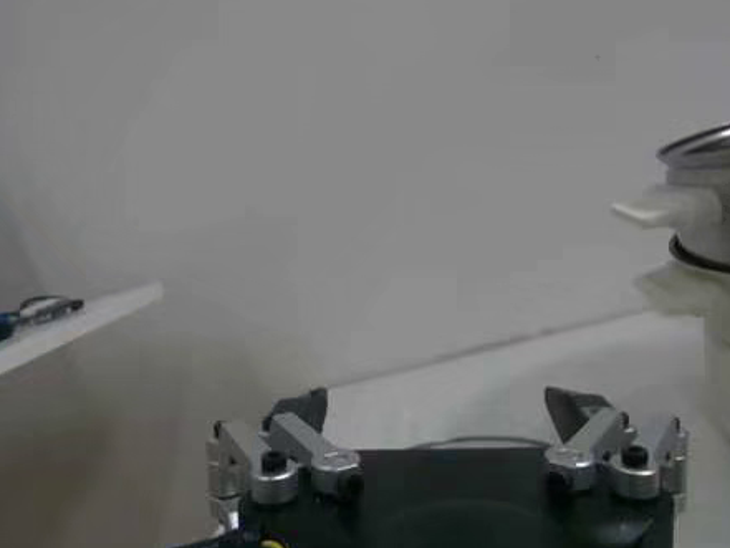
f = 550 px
### Depth order question: does the spot at pixel (257, 191) come after the spot at pixel (331, 480) going away from the camera? Return JSON.
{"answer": true}

### Camera-to-spot at pixel (459, 47) range? (Unit: metres) Return JSON.
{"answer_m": 0.658}

### What's the distance between the spot at pixel (177, 37) and the spot at pixel (340, 124)? (Unit: metres) Return JSON.
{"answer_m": 0.236}

### What distance is the spot at pixel (340, 124) from the camera at? (Unit: metres) Return JSON.
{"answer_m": 0.703}

